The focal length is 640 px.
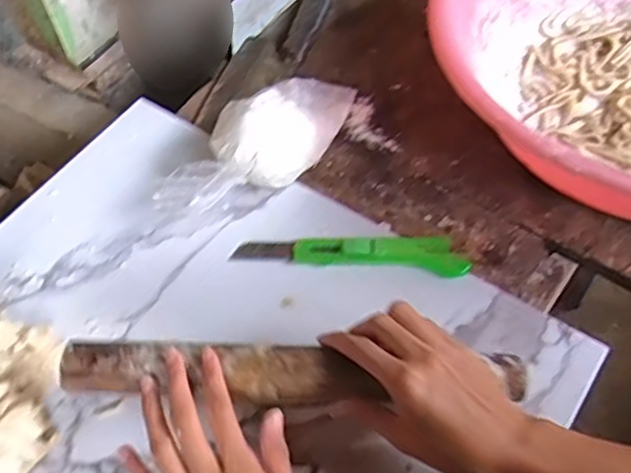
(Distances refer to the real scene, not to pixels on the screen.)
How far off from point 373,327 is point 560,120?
31.2 centimetres

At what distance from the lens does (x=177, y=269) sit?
1.818ft

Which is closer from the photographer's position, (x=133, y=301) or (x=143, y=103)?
(x=133, y=301)

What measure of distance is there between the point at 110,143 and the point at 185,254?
158mm

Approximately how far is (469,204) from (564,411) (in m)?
0.191

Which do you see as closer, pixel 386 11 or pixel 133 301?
pixel 133 301

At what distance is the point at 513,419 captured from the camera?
0.394 meters

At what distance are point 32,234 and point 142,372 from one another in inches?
9.31

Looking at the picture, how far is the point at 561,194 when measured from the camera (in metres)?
0.564

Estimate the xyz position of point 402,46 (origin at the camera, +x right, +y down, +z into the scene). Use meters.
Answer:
(0.094, -0.208, 0.701)

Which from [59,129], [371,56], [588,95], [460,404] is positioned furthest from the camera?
[59,129]

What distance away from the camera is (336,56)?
0.716 m

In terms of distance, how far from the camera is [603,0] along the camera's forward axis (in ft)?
2.255

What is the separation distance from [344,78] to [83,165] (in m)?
0.287

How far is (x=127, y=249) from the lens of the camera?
567 mm

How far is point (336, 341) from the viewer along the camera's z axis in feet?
1.446

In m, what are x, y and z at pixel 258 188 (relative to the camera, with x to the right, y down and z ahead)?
(-0.053, -0.044, 0.590)

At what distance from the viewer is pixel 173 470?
1.269ft

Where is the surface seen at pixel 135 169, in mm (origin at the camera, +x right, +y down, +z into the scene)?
(-174, -65, 607)

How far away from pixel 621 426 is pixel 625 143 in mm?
1267

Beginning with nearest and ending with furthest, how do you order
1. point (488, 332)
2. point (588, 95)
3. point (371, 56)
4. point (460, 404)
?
point (460, 404) < point (488, 332) < point (588, 95) < point (371, 56)

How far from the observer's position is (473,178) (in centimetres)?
59.5

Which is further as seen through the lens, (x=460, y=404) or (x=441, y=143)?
(x=441, y=143)
